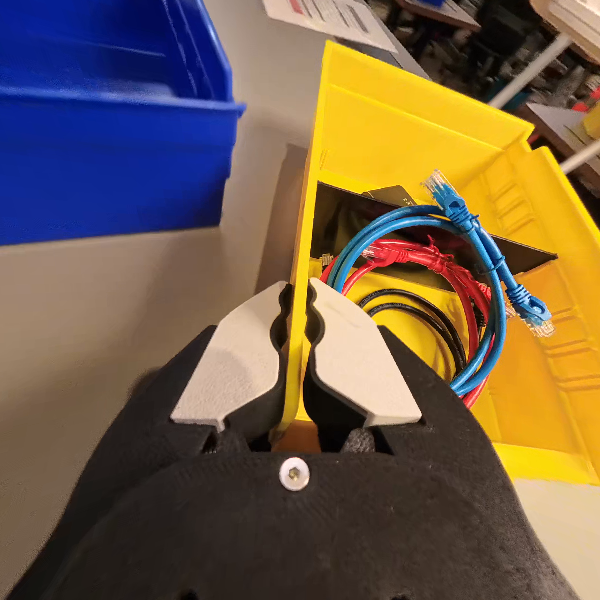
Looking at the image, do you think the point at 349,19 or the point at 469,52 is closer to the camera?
the point at 349,19

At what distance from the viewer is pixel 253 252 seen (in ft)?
0.722

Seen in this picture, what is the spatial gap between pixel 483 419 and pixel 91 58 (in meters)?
0.508

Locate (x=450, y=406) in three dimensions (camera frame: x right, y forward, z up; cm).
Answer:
(4.0, 6.7, -2.8)

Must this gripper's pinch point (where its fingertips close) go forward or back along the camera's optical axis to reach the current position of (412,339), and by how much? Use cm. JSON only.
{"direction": "forward", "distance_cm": 7.2}

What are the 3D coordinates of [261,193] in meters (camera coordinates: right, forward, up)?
(-0.039, 0.253, 0.107)

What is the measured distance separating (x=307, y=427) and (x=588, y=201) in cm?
173.0

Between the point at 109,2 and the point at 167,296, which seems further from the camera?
the point at 109,2

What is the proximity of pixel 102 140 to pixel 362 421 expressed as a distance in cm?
17.3

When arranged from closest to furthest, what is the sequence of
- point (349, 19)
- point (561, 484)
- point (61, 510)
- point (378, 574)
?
point (378, 574) < point (61, 510) < point (561, 484) < point (349, 19)

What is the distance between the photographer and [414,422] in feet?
0.207

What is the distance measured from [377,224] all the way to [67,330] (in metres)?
0.208

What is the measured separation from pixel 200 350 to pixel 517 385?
9.45 inches

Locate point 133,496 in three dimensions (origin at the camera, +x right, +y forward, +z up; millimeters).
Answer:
(-31, 47, -36)

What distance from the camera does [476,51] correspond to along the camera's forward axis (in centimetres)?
290.0

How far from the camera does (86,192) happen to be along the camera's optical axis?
0.494ft

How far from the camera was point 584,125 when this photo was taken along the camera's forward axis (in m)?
1.282

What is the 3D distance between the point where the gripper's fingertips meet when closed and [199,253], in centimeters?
10.6

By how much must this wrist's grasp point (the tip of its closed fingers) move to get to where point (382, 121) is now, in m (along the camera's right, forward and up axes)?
(0.080, 0.097, 0.162)

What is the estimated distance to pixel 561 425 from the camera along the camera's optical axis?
0.171 m

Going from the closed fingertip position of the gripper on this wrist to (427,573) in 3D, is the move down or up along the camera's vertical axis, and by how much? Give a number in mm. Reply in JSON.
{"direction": "down", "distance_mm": 50}

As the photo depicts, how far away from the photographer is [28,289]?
161 mm

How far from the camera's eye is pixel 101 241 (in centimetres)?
18.8

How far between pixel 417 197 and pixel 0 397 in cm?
38.8

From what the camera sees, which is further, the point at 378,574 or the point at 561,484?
the point at 561,484

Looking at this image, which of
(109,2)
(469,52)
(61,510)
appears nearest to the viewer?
(61,510)

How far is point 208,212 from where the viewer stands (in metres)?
0.201
